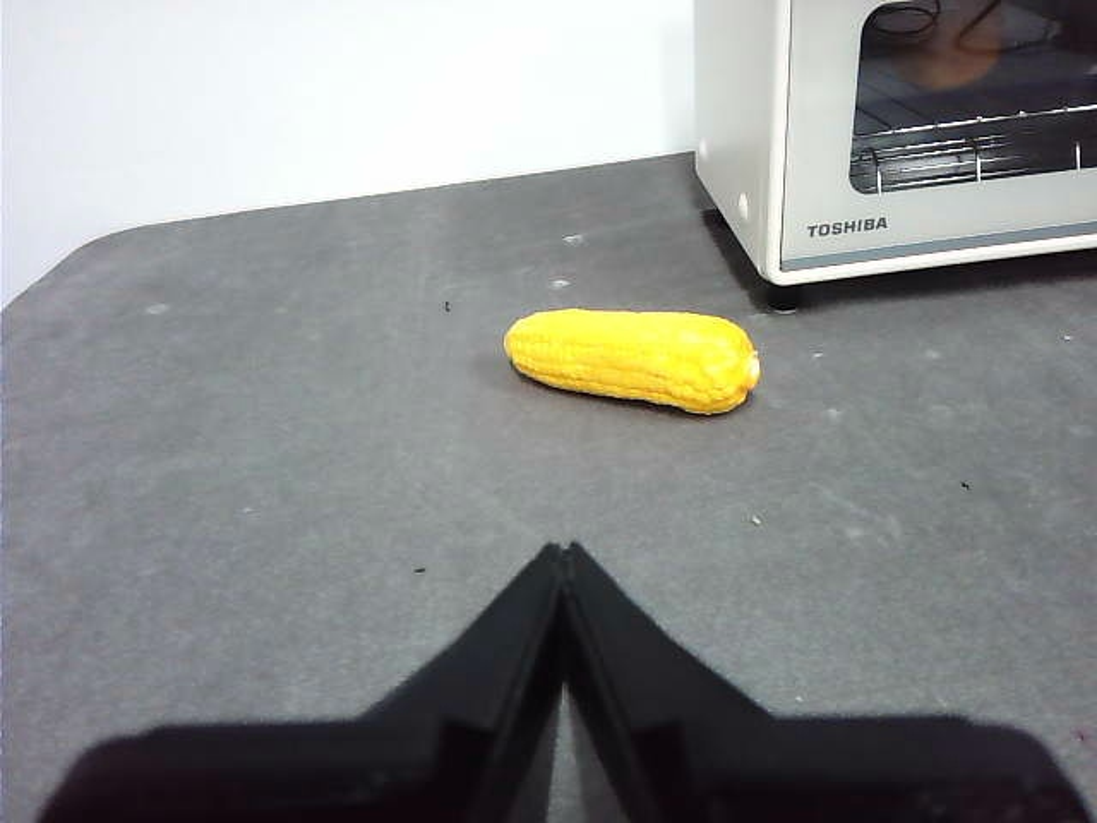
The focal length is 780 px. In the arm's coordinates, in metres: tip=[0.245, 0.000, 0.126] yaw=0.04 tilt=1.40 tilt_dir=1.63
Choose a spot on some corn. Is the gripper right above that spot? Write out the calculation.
Corn: at (631, 360)
Going straight down, the gripper lands: below the picture
Error right in the picture ≈ 0.024 m
Error up in the picture ≈ 0.239 m
Picture right, in the arm's axes = (cos(yaw), sin(yaw)) = (cos(0.04), sin(0.04)) = (0.999, 0.040)
Picture up, in the arm's axes = (-sin(yaw), cos(yaw)) = (-0.040, 0.999)
Move = error right × picture right + error up × picture up = 0.024 × (0.999, 0.040) + 0.239 × (-0.040, 0.999) = (0.014, 0.240) m
Goal = tip + move = (0.245, 0.000) + (0.014, 0.240) = (0.259, 0.240) m
Distance to move = √(0.014² + 0.240²) = 0.240 m
Lined up (within 0.02 m)? 0.240 ≥ 0.02, so no
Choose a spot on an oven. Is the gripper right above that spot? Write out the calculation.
Oven: at (924, 131)
Going straight down, the gripper lands: below the picture
Error right in the picture ≈ 0.174 m
Error up in the picture ≈ 0.304 m
Picture right, in the arm's axes = (cos(yaw), sin(yaw)) = (cos(0.04), sin(0.04)) = (0.999, 0.040)
Picture up, in the arm's axes = (-sin(yaw), cos(yaw)) = (-0.040, 0.999)
Move = error right × picture right + error up × picture up = 0.174 × (0.999, 0.040) + 0.304 × (-0.040, 0.999) = (0.162, 0.311) m
Goal = tip + move = (0.245, 0.000) + (0.162, 0.311) = (0.407, 0.311) m
Distance to move = √(0.162² + 0.311²) = 0.351 m
Lined up (within 0.02 m)? 0.351 ≥ 0.02, so no
